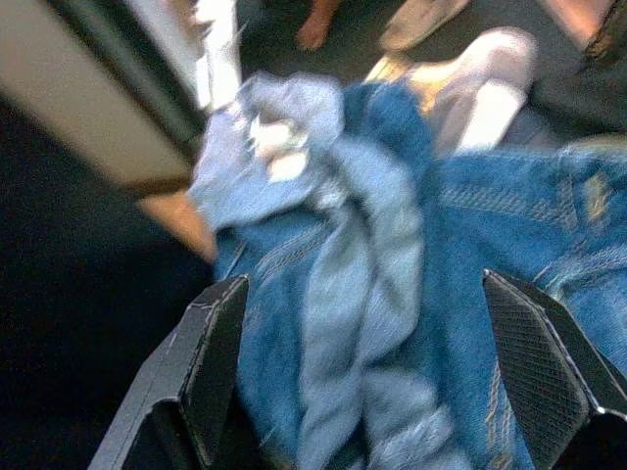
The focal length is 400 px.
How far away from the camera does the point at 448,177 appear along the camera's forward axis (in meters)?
0.197

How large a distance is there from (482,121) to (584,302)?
0.380 feet

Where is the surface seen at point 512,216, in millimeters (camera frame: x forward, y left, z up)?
(182, -87, 8)

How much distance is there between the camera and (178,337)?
3.12 inches

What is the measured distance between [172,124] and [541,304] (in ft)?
2.995

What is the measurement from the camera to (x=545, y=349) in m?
0.079

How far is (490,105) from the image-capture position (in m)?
0.232

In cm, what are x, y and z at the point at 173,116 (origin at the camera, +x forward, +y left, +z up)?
(88.2, 32.6, 26.1)

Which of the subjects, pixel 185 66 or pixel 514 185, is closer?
pixel 514 185

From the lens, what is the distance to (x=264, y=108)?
0.955 feet

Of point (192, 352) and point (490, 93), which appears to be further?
point (490, 93)

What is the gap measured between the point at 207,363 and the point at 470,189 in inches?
6.07

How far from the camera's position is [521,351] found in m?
0.090

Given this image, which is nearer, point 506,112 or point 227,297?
point 227,297

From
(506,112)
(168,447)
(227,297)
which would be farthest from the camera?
(506,112)

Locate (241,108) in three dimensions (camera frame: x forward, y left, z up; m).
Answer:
(0.310, 0.062, 0.098)

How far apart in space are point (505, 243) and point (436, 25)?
937 millimetres

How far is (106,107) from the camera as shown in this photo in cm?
83.6

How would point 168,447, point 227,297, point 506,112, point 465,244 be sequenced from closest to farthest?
1. point 168,447
2. point 227,297
3. point 465,244
4. point 506,112

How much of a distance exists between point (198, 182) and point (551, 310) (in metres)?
0.238

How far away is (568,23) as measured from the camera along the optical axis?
0.879 meters

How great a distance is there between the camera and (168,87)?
0.876m

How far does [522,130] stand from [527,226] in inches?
3.36
